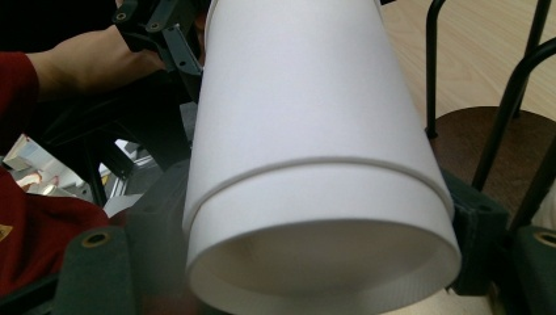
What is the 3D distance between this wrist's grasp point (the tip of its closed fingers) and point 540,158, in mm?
196

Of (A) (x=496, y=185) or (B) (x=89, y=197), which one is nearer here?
(A) (x=496, y=185)

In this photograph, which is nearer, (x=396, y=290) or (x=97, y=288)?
(x=97, y=288)

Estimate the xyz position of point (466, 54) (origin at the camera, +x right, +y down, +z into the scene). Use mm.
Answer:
(210, -115, 313)

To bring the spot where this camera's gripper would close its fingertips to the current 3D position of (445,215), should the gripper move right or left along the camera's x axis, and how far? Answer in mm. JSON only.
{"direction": "right", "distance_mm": 26}

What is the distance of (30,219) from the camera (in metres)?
0.323

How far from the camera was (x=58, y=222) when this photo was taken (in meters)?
0.342

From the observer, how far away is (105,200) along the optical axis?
1384 millimetres

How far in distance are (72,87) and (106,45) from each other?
0.315ft

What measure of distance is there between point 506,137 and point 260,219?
0.817 ft

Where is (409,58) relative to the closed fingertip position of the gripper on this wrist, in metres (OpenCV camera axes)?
(0.151, -0.128, 0.228)

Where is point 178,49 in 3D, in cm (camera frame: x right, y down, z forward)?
(-4.4, -4.9, 12.8)

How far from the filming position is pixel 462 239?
0.070 meters

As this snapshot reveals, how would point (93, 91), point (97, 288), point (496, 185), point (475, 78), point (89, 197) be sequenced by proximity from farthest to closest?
point (89, 197) → point (93, 91) → point (475, 78) → point (496, 185) → point (97, 288)

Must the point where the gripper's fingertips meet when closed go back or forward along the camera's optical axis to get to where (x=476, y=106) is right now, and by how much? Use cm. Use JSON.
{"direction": "forward", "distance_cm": 13.4}

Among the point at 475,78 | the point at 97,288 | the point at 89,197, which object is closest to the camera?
the point at 97,288

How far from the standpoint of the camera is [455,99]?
0.900ft

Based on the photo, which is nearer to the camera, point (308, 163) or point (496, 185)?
point (308, 163)

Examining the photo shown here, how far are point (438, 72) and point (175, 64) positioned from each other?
0.289 m

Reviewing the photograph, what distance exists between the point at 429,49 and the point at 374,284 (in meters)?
0.169

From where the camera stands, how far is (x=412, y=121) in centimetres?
6.7

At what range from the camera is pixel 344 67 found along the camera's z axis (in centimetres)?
6.5

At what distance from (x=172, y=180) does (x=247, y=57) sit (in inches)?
1.57

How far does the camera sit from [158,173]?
149.6 centimetres

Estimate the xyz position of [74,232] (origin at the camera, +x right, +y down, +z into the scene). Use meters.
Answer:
(-0.236, 0.087, 0.329)

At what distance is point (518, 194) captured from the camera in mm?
187

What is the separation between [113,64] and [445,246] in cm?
39.1
